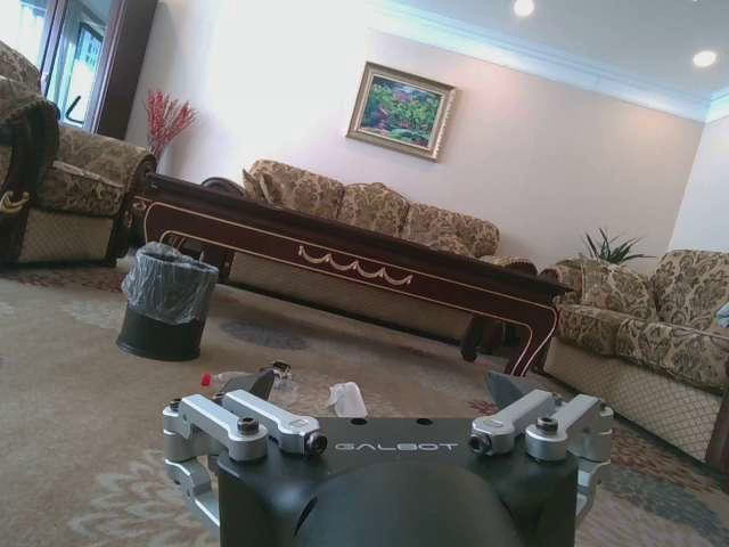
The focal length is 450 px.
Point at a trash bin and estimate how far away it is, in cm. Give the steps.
Position in the image: (168, 285)
Opposite edges: (124, 293), (206, 313)
Apparent size = √((206 − 124)² + (313 − 293)²) = 84 px
Real size ≈ 21.7 cm
Depth = focal length × real size ÷ apparent size = 450 × 21.7 ÷ 84 = 116.2 cm
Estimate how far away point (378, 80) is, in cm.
370.1
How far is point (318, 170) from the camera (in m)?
3.741
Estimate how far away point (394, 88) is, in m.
3.707
